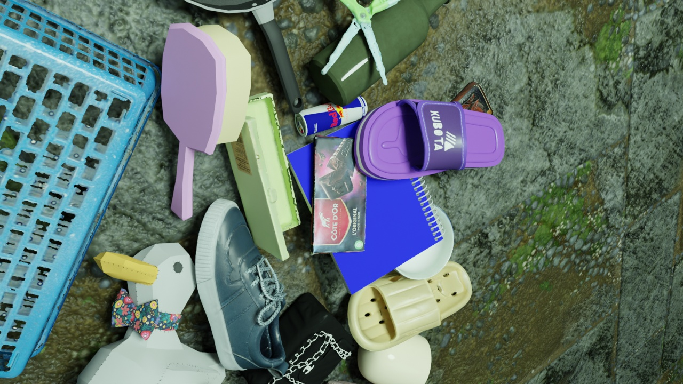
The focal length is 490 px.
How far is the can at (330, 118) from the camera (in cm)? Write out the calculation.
Edge pixels: (295, 125), (367, 105)
Physical size parallel to the image plane ~ 9.7 cm
Size in the image = sqrt((367 - 295)**2 + (125 - 105)**2) = 75 px
Distance = focal length * physical size / size in the image = 490 * 9.7 / 75 = 63.4 cm
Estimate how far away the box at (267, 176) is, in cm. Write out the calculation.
Edge pixels: (249, 99), (286, 259)
Physical size parallel to the image plane ~ 20.2 cm
Size in the image = sqrt((286 - 249)**2 + (259 - 99)**2) = 164 px
Distance = focal length * physical size / size in the image = 490 * 20.2 / 164 = 60.4 cm
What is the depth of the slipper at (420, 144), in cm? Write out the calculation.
Edge pixels: (354, 148), (502, 126)
Physical size parallel to the image plane ~ 20.4 cm
Size in the image = sqrt((502 - 354)**2 + (148 - 126)**2) = 150 px
Distance = focal length * physical size / size in the image = 490 * 20.4 / 150 = 66.6 cm
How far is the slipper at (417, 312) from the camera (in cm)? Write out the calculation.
Edge pixels: (349, 329), (468, 275)
Physical size parallel to the image plane ~ 20.8 cm
Size in the image = sqrt((468 - 349)**2 + (329 - 275)**2) = 131 px
Distance = focal length * physical size / size in the image = 490 * 20.8 / 131 = 77.8 cm
